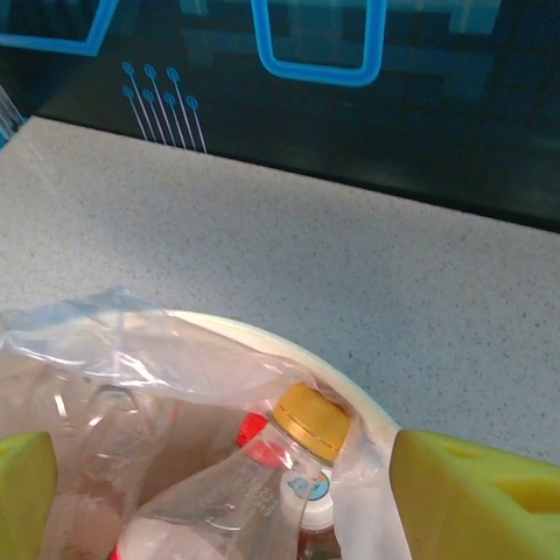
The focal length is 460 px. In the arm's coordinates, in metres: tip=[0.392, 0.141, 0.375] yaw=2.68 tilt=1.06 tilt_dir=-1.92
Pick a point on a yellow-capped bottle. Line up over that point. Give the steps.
Yellow-capped bottle: at (307, 425)
Going straight down, the gripper lands at: (303, 555)
Error right in the picture ≈ 0.017 m
Error up in the picture ≈ 0.028 m
Picture right, in the arm's axes = (cos(yaw), sin(yaw)) = (cos(2.68), sin(2.68)) = (-0.895, 0.445)
Picture up, in the arm's axes = (-sin(yaw), cos(yaw)) = (-0.445, -0.895)
Move = error right * picture right + error up * picture up = 0.017 * (-0.895, 0.445) + 0.028 * (-0.445, -0.895) = (-0.028, -0.017) m
Goal = tip + move = (0.392, 0.141) + (-0.028, -0.017) = (0.364, 0.124) m
Distance to move = sqrt((-0.028)^2 + (-0.017)^2) = 0.033 m
Lined up to begin with (within 0.02 m)? 0.033 >= 0.02, so no
